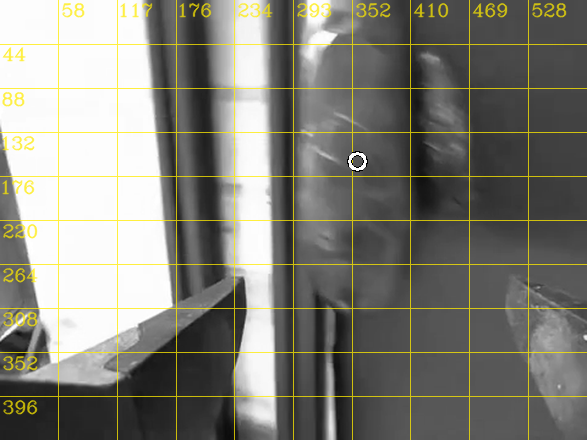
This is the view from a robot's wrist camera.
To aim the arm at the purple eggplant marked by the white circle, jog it 5 millimeters to the left and 30 millimeters up.
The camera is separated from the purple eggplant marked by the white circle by 133 millimeters.
